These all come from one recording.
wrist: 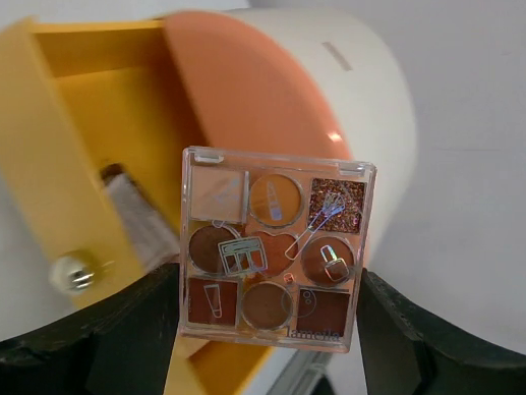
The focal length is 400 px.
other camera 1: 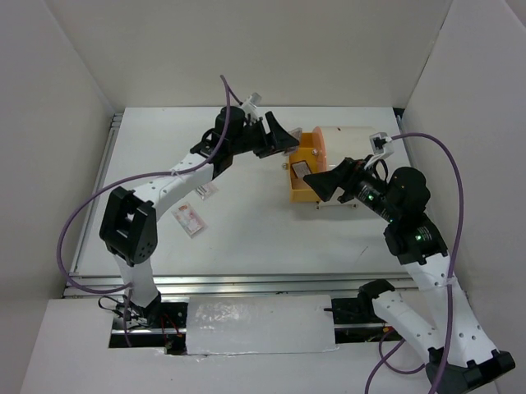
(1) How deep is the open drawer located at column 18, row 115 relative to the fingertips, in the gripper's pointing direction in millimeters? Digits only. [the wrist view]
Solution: 74
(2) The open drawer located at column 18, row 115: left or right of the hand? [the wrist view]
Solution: left
